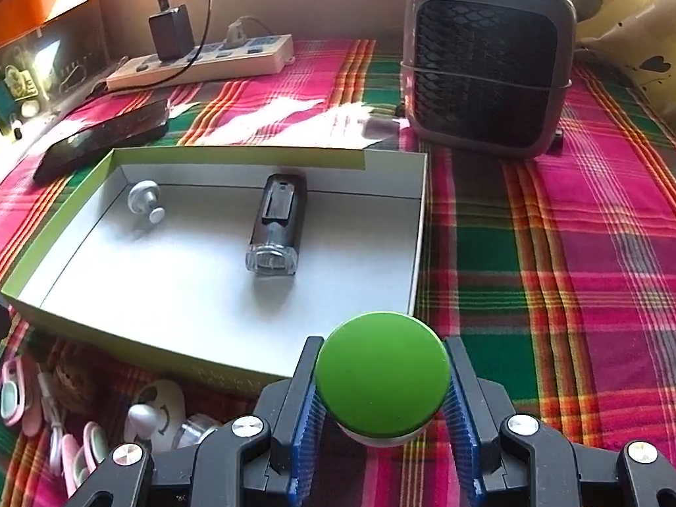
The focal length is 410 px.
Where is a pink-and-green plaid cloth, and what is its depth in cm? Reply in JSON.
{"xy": [596, 278], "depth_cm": 21.4}
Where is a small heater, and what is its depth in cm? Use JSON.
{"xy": [486, 64], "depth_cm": 24.0}
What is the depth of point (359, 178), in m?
0.250
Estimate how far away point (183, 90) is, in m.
0.412
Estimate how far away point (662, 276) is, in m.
0.212
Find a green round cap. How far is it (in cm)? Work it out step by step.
Pixel: (380, 371)
Edge pixels: (314, 375), (449, 375)
Apparent span = 449 − 314 = 135 px
Real span ≈ 3.2 cm
Depth = focal length × real span / apparent span = 410 × 3.2 / 135 = 9.7 cm
